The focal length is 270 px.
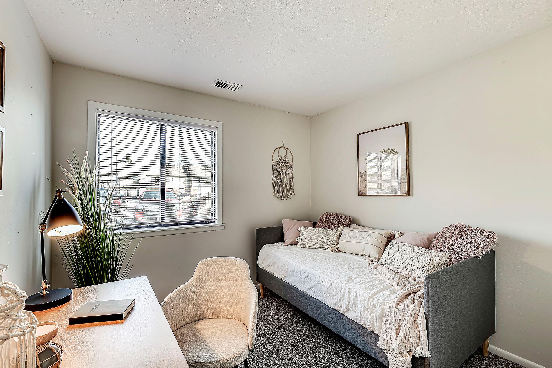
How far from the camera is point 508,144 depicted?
2.16 meters

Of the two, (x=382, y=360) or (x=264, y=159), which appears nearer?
(x=382, y=360)

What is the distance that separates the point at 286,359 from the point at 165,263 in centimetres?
162

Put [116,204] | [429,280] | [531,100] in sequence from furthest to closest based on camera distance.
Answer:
[116,204] → [531,100] → [429,280]

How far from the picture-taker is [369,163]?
3232 mm

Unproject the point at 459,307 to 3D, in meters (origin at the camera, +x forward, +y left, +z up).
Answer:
(1.79, -1.22, -0.83)

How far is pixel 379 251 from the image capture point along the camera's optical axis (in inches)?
106

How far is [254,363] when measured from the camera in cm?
205

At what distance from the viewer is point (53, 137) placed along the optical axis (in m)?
2.41

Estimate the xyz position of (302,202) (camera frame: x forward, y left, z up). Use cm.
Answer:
(410, -41, -28)

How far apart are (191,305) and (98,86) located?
7.47 ft

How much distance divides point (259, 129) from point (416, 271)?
99.1 inches

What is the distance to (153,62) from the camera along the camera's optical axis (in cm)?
246

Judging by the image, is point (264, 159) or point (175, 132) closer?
point (175, 132)

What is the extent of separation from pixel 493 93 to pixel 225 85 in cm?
252

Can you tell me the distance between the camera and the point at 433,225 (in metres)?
2.63

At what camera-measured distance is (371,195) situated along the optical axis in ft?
10.6

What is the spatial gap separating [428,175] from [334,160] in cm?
129

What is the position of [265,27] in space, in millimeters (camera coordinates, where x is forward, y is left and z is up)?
(1949, 76, 1141)

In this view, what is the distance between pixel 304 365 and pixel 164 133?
2.64 meters

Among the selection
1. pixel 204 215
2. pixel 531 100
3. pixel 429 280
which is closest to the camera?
pixel 429 280

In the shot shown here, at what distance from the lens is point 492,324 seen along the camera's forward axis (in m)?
2.15

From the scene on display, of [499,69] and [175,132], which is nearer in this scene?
[499,69]
